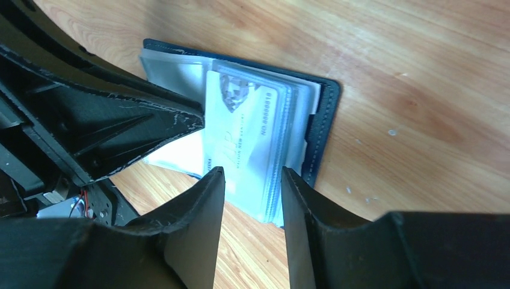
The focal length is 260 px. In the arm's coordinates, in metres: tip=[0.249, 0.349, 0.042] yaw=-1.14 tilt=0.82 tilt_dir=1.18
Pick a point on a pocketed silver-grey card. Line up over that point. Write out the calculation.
Pocketed silver-grey card: pixel (240, 126)
Spot straight below the gripper: (257, 166)
Error right in the image ≈ -0.011 m
Error up in the image ≈ 0.024 m
Image right, in the arm's axes = (cos(yaw), sin(yaw)) = (cos(-1.14), sin(-1.14)) = (0.418, -0.909)
Image up, in the arm's axes = (-sin(yaw), cos(yaw)) = (0.909, 0.418)
Move = error right × image right + error up × image up = -0.011 × (0.418, -0.909) + 0.024 × (0.909, 0.418) = (0.017, 0.020) m
New position = tip + move = (0.249, 0.349) + (0.017, 0.020) = (0.266, 0.369) m
Length of the move = √(0.017² + 0.020²) = 0.026 m
Lined up before the move (within 0.02 m)? 0.026 ≥ 0.02, so no
